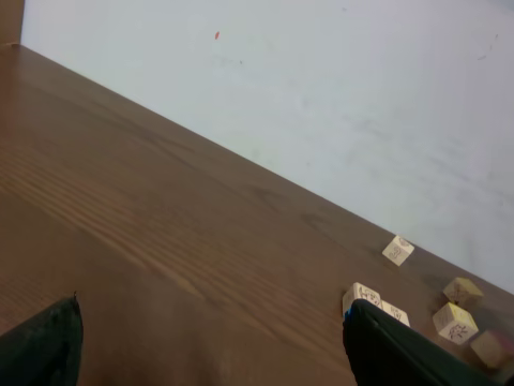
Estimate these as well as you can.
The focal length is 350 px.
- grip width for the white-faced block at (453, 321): 4.3 cm
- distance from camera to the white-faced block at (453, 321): 40.9 cm
